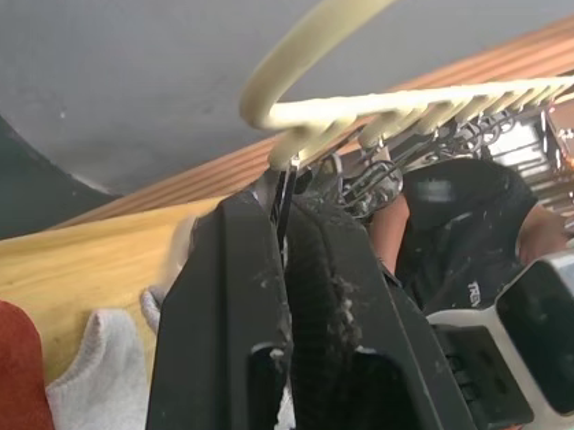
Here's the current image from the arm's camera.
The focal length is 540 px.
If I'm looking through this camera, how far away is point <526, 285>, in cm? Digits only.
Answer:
18
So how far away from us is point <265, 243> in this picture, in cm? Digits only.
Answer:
8
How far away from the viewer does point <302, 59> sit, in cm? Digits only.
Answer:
8
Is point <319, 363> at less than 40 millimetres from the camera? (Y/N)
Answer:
N
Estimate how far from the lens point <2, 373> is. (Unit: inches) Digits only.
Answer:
10
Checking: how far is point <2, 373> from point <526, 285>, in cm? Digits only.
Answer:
22
